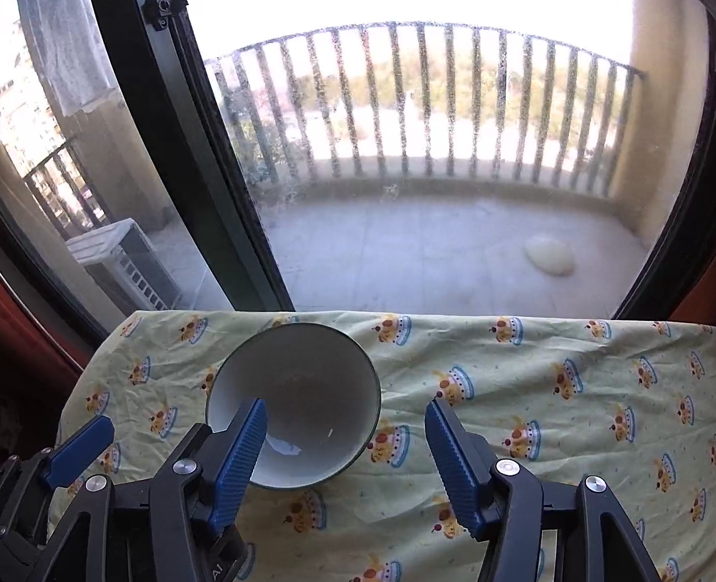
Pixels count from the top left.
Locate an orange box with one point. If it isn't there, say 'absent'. absent
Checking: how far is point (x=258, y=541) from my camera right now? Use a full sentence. From the lens, point (x=258, y=541) is about 18.7 cm away.
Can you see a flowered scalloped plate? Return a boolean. False
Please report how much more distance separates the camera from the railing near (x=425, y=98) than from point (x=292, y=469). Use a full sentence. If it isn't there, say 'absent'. The railing near (x=425, y=98) is more remote from the camera than point (x=292, y=469) by 16.6 cm.
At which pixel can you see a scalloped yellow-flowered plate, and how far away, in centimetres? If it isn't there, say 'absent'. absent
